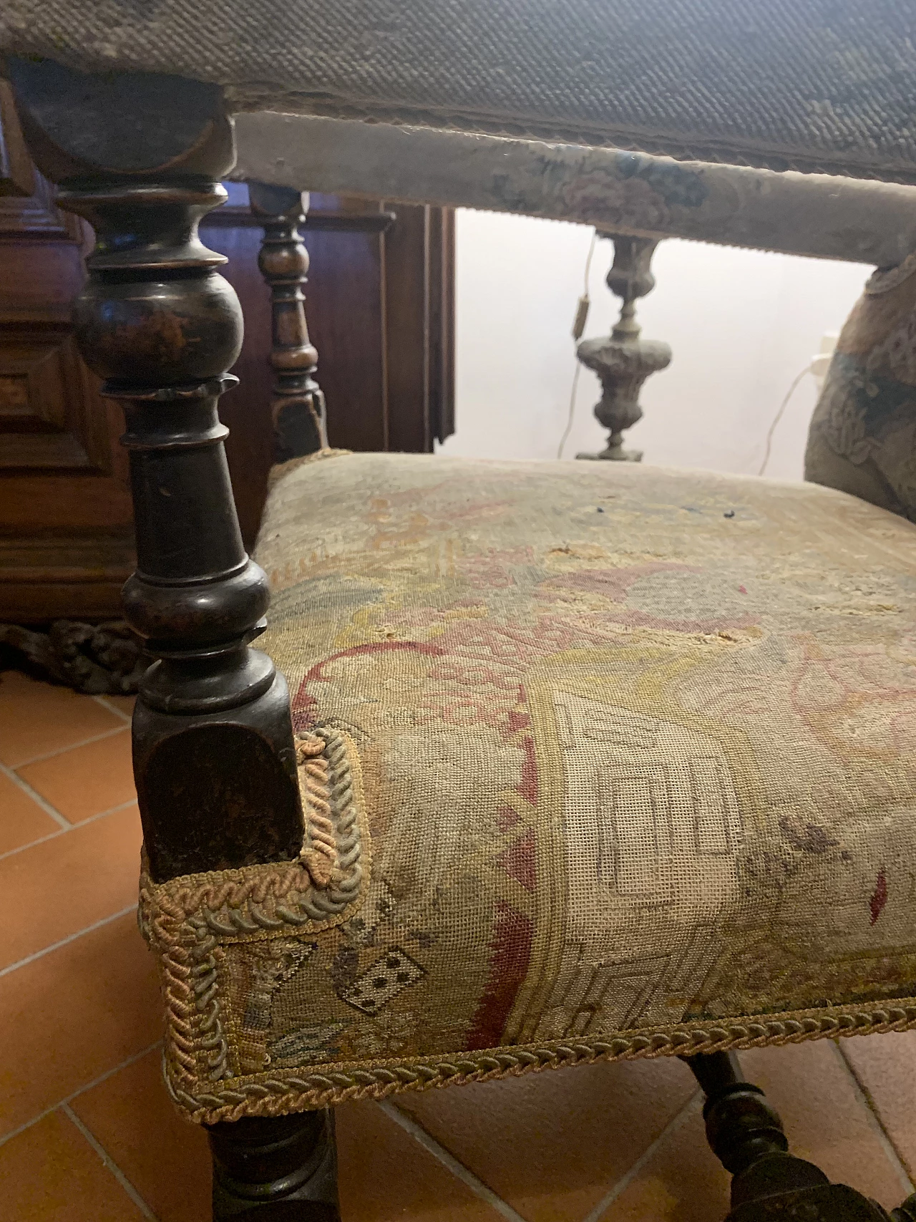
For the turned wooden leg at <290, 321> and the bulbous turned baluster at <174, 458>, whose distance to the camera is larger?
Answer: The turned wooden leg
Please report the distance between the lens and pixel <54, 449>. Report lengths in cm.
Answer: Approximately 91.6cm
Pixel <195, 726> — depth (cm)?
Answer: Approximately 38.6cm
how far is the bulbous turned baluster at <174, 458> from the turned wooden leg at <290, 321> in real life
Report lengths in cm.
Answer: Approximately 41.0cm
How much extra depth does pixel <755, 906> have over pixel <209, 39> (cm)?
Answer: Approximately 6.1cm
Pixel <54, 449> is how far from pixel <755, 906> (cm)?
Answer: Approximately 72.0cm
